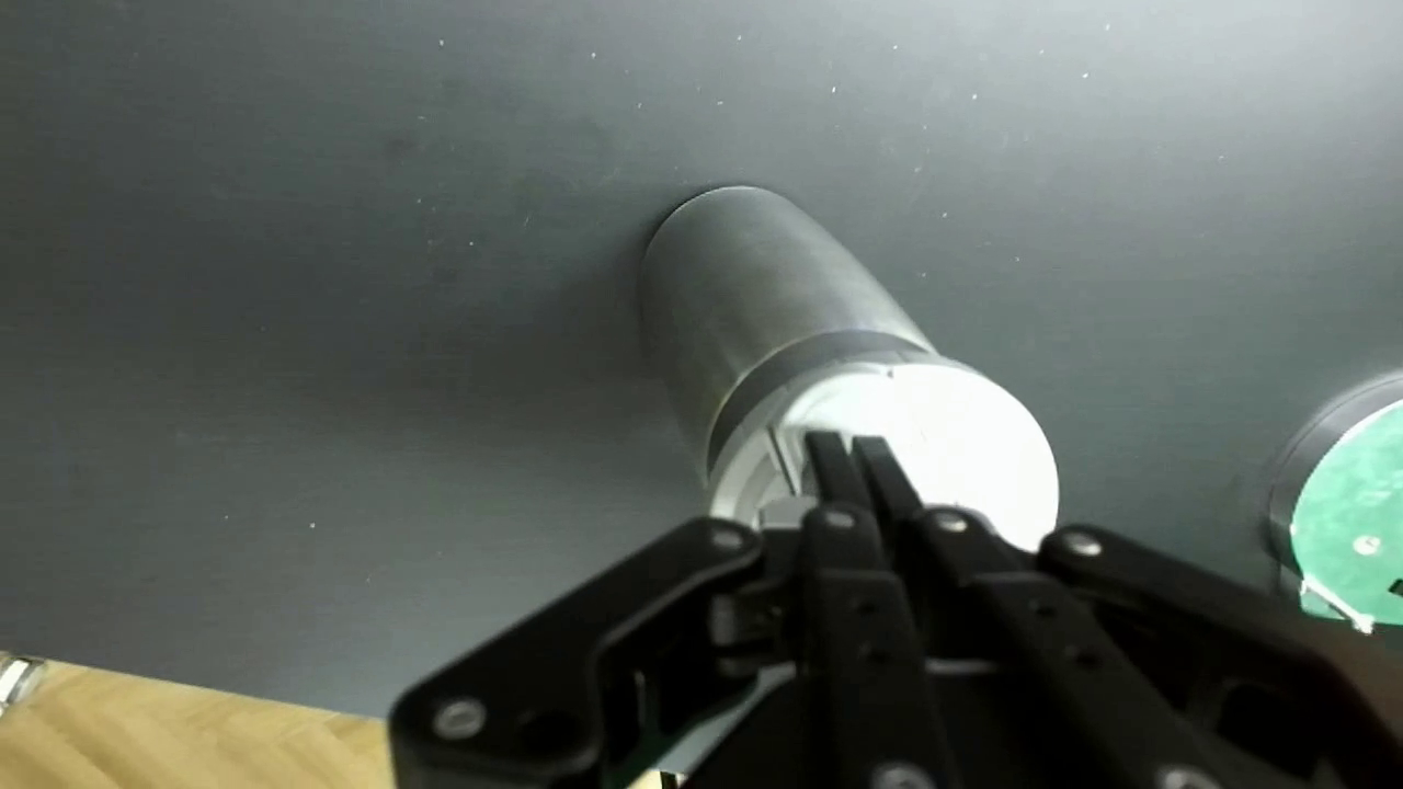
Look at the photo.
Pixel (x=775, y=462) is 9.2 in above the table.
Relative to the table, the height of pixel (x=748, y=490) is 9.2 in.
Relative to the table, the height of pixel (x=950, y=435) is 9.3 in.
